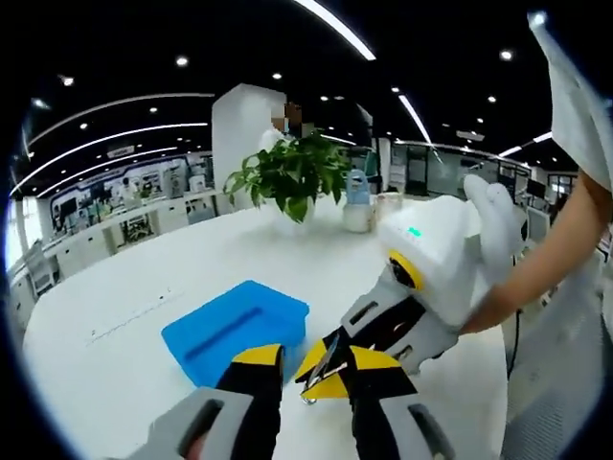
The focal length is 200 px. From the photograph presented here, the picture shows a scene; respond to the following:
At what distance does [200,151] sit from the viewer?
4.14 meters

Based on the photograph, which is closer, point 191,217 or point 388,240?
point 388,240

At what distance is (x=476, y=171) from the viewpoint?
411.2 centimetres

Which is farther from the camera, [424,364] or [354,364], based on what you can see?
[424,364]

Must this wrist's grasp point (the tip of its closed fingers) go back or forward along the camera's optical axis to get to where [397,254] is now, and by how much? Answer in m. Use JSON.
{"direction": "back", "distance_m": 0.019}

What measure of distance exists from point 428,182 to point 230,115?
17.185 feet

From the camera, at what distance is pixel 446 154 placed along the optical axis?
14.442ft

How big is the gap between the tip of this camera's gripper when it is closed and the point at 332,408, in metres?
0.12

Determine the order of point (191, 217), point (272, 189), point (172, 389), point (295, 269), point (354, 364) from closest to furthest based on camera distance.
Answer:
point (354, 364) → point (172, 389) → point (295, 269) → point (272, 189) → point (191, 217)

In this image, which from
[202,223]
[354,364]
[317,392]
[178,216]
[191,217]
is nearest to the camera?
[354,364]

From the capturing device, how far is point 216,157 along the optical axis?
293.7cm

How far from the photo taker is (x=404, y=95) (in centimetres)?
276.7

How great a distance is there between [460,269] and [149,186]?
5295 mm

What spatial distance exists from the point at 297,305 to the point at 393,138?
19.836 feet

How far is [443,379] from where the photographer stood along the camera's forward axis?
0.568 ft

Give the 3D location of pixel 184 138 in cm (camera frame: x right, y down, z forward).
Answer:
(-328.1, -270.9, 361.0)

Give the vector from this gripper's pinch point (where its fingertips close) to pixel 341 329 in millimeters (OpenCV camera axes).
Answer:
(16, 9, 42)

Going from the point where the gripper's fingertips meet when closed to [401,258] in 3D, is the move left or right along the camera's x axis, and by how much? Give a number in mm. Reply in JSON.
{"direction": "right", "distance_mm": 38}

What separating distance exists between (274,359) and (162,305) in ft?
1.19

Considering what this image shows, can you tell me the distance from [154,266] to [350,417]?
1.947 ft

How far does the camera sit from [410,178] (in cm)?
514.1

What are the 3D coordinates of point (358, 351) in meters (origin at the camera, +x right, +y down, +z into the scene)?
(0.022, 0.055, 0.097)

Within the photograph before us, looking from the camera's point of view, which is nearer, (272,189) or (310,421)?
(310,421)

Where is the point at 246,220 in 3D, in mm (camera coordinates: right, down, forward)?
(-313, -122, 844)

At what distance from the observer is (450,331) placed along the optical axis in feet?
0.33

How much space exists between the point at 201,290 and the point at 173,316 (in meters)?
0.09

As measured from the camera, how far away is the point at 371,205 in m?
0.66
